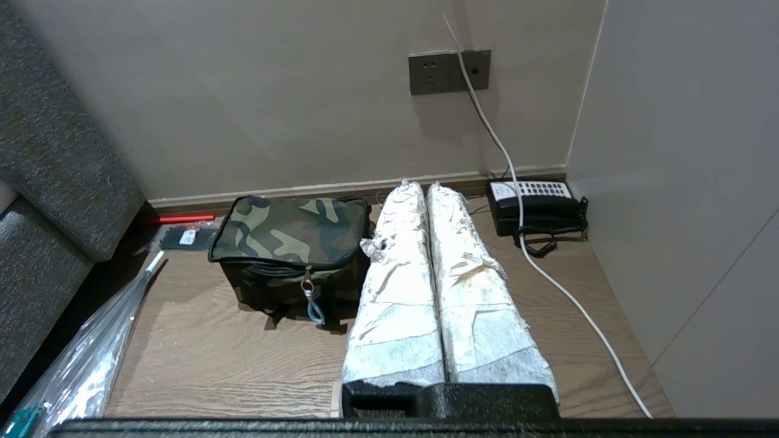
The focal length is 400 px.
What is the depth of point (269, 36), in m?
0.801
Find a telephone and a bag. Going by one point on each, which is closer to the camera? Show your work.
Telephone: at (555, 213), depth ~ 94.4 cm
Bag: at (288, 254), depth ~ 78.2 cm
Comparison: 78.2 < 94.4
Closer: bag
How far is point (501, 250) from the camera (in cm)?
94.8
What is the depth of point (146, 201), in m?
1.105
